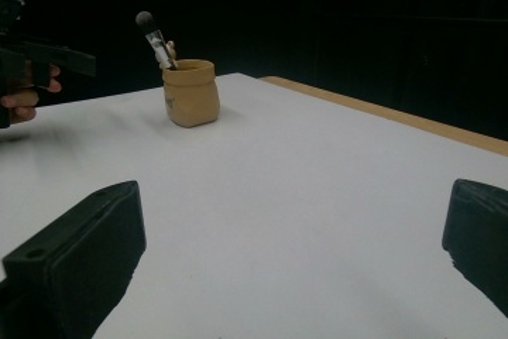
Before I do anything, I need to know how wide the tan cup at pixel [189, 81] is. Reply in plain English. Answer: Somewhere near 7 cm.
